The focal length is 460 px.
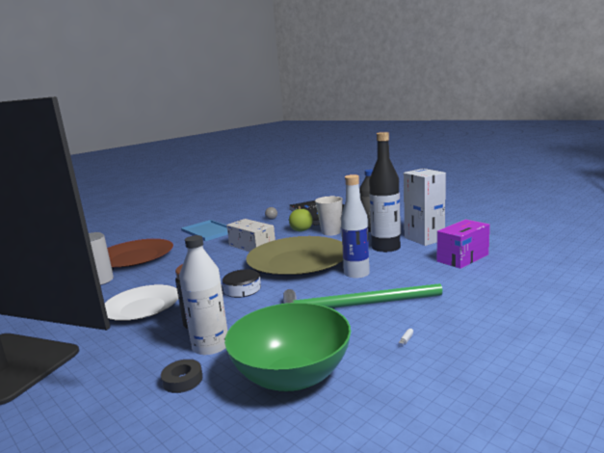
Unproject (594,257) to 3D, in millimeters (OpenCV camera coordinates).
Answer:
(670, 72, 1064)

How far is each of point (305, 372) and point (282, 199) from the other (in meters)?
1.23

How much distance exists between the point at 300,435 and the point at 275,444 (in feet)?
0.11

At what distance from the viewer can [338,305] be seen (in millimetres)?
923

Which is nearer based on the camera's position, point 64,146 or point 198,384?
point 64,146

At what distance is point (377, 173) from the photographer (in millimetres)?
1157

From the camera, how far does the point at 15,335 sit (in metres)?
0.91

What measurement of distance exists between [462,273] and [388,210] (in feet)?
0.79

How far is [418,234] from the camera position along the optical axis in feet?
4.05

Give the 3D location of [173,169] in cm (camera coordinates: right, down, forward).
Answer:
(-76.7, -34.3, 277.6)

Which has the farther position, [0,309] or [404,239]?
[404,239]

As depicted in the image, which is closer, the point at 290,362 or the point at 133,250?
the point at 290,362

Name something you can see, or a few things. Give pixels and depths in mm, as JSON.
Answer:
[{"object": "can", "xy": [241, 283], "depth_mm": 1006}, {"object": "box", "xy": [462, 243], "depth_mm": 1051}, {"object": "bottle", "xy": [354, 231], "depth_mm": 1032}]

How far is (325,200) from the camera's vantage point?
139.9cm

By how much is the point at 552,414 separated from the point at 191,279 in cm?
55.7

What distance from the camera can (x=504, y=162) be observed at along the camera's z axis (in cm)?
216.3

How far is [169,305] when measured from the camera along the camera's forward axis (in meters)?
0.98

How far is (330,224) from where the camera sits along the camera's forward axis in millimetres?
1351
